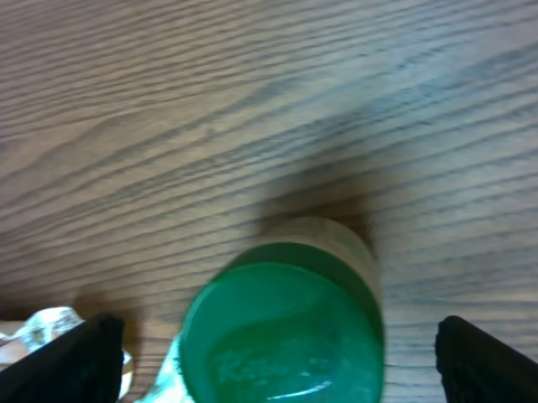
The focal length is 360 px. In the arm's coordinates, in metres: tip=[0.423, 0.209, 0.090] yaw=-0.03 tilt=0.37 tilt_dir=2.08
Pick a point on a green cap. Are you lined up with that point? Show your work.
Green cap: at (283, 329)
Going straight down, the gripper lands at: (294, 315)
Error right in the picture ≈ -0.004 m
Error up in the picture ≈ -0.005 m
Picture right, in the arm's axes = (cos(yaw), sin(yaw)) = (cos(-0.03), sin(-0.03)) = (1.000, -0.030)
Picture up, in the arm's axes = (-sin(yaw), cos(yaw)) = (0.030, 1.000)
Move = error right × picture right + error up × picture up = -0.004 × (1.000, -0.030) + (-0.005) × (0.030, 1.000) = (-0.004, -0.005) m
New position = tip + move = (0.423, 0.209) + (-0.004, -0.005) = (0.419, 0.204) m
Length of the move = √((-0.004)² + (-0.005)²) = 0.006 m
Lined up (within 0.02 m)? 0.006 < 0.02, so yes
